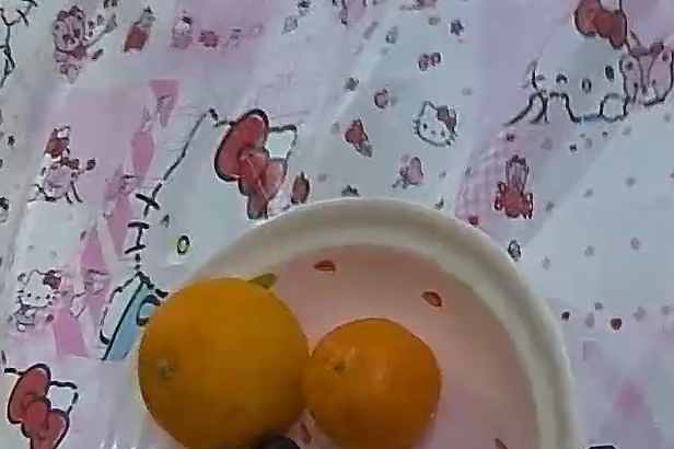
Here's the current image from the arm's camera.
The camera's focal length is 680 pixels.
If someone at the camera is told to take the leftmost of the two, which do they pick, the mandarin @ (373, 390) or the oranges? the oranges
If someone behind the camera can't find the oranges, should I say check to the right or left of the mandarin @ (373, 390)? left
